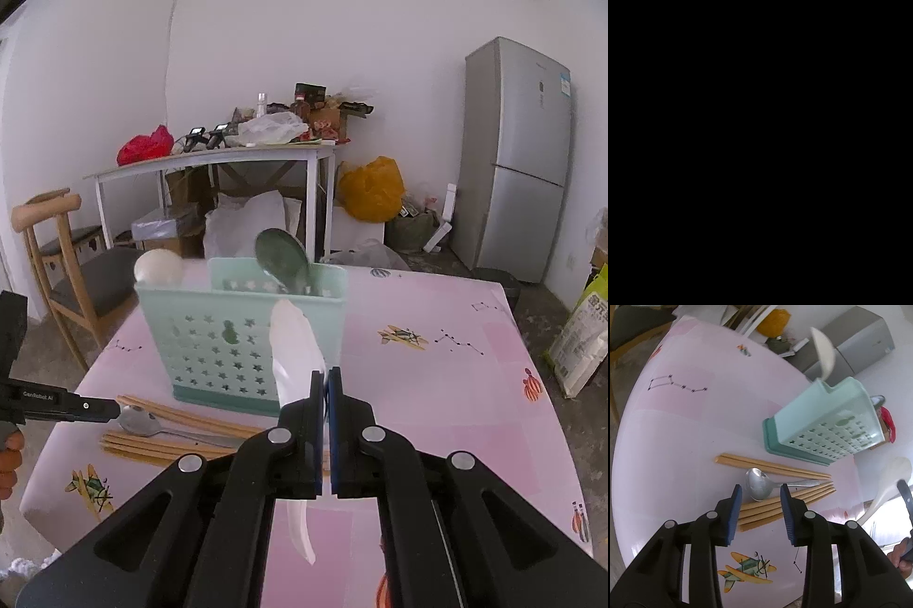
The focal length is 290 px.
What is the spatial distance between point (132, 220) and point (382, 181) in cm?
189.8

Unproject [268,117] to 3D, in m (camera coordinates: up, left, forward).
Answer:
(0.696, 0.143, 0.913)

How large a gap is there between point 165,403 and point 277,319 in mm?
223

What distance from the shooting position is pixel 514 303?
46.12 inches

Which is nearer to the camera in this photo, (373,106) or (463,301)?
(463,301)

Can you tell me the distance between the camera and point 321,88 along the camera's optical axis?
56.99 inches

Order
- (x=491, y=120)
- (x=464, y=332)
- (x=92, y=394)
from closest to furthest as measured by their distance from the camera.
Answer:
(x=92, y=394) < (x=464, y=332) < (x=491, y=120)

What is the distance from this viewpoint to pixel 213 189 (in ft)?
6.66

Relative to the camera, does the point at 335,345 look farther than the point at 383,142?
No

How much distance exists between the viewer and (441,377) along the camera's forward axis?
312 mm

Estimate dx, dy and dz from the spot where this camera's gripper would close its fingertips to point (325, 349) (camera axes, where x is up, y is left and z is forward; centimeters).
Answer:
(0.3, -0.7, 9.7)

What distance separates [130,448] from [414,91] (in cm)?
232.0

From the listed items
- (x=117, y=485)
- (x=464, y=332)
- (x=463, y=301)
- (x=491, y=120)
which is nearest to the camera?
(x=117, y=485)

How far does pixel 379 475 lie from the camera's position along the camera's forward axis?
0.208 feet

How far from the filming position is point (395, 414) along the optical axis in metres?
0.27

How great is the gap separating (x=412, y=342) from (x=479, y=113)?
6.055 ft

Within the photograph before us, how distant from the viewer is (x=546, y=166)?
1.11 m

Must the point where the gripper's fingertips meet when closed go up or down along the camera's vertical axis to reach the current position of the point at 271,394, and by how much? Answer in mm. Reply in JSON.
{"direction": "down", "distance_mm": 47}

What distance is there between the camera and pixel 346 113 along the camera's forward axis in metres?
1.64

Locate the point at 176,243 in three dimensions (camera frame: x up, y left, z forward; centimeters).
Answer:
(30.1, 63.6, 131.3)

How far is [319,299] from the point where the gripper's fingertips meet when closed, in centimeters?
8.4

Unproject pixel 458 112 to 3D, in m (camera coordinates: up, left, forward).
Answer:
(1.411, -1.093, 1.525)

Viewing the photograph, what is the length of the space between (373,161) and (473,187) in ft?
2.26

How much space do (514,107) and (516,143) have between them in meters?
0.23

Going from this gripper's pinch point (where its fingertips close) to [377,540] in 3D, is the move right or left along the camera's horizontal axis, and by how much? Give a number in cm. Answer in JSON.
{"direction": "right", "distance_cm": 4.4}

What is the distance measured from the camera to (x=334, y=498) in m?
0.20

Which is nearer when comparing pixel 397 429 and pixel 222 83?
pixel 397 429
